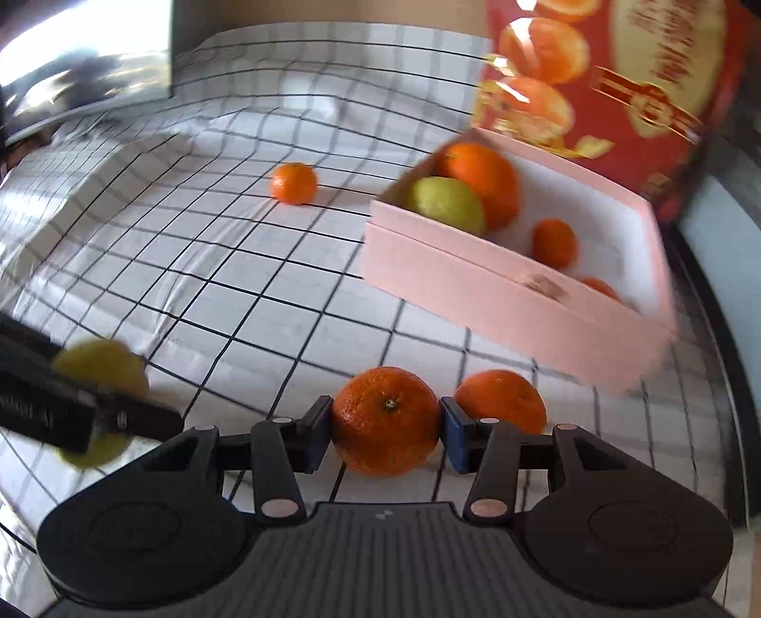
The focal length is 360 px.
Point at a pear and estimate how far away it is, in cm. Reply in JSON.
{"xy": [447, 205], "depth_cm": 20.9}
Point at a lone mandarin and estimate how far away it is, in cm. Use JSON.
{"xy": [294, 183], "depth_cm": 28.8}
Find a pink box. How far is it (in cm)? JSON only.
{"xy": [500, 297], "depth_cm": 20.1}
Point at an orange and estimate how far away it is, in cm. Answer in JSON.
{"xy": [386, 421], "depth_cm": 11.4}
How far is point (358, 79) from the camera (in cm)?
36.6
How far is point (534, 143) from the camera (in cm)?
29.9
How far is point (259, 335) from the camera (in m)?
0.214
